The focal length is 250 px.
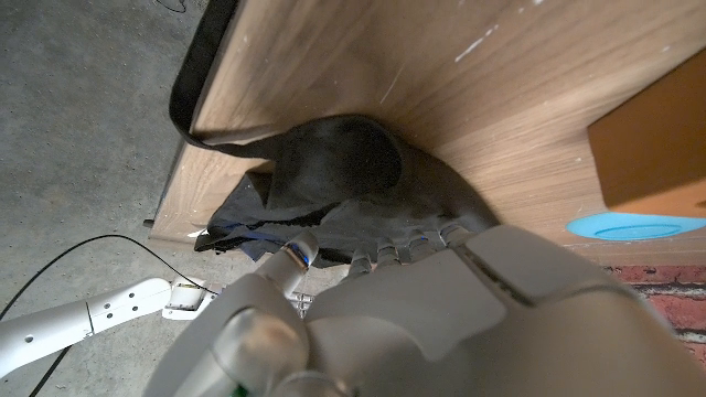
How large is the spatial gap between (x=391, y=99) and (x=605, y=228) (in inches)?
10.50

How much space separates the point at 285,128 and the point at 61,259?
93.3cm

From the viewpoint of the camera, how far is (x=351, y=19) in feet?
0.26

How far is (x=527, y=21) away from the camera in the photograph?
7.5cm

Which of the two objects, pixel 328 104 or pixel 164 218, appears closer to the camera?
pixel 328 104

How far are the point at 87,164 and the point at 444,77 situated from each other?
103.1 centimetres

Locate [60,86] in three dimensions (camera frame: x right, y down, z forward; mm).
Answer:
(-845, -320, 722)

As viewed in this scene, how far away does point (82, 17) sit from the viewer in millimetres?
782

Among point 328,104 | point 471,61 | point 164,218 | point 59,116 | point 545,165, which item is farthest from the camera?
point 59,116

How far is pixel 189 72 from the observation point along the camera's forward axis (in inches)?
5.72

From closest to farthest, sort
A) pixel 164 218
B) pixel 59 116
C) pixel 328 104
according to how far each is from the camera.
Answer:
pixel 328 104 < pixel 164 218 < pixel 59 116

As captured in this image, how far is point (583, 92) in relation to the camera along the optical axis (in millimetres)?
98

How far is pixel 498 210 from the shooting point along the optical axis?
0.769 ft

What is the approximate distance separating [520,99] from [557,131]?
3.6 cm

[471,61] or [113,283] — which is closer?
[471,61]

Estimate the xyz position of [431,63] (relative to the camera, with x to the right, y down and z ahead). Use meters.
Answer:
(0.031, -0.048, 0.091)

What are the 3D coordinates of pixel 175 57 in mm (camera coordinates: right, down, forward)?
(-651, -513, 930)

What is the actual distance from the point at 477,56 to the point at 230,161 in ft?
0.53

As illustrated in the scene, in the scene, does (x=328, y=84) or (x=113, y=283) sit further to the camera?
(x=113, y=283)

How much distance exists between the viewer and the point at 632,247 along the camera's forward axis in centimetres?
33.6

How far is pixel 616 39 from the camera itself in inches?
3.08

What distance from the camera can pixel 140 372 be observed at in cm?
72.1

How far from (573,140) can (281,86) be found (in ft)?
0.49
